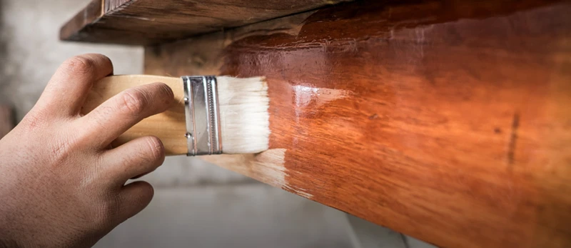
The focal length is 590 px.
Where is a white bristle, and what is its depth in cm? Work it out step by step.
Pixel: (243, 114)
Edges: (240, 78), (247, 153)
Span in pixels = √((247 − 240)² + (153 − 78)²) = 75 px
Actual span ≈ 6.0 cm
Depth = focal length × actual span ÷ span in pixels = 590 × 6.0 ÷ 75 = 47.2 cm
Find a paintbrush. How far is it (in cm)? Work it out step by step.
Pixel: (198, 113)
Edges: (86, 101), (268, 121)
Span in pixels = √((268 − 86)² + (121 − 101)²) = 183 px
Actual span ≈ 14.5 cm
Depth = focal length × actual span ÷ span in pixels = 590 × 14.5 ÷ 183 = 46.7 cm
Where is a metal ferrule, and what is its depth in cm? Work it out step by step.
Pixel: (202, 116)
Edges: (198, 76), (205, 154)
Span in pixels = √((205 − 198)² + (154 − 76)²) = 78 px
Actual span ≈ 6.3 cm
Depth = focal length × actual span ÷ span in pixels = 590 × 6.3 ÷ 78 = 47.7 cm
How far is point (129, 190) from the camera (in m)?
0.46
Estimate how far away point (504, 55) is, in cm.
31.9
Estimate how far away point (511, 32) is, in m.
0.32
